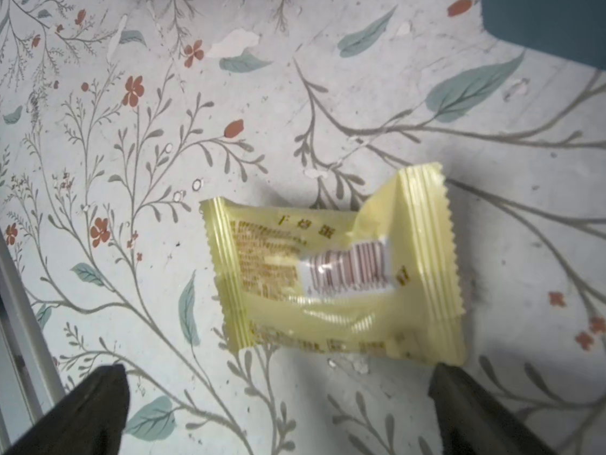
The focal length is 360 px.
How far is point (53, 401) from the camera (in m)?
0.190
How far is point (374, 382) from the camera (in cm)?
11.8
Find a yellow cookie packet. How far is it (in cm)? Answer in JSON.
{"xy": [330, 280], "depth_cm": 10.3}
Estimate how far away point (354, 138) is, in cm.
14.0
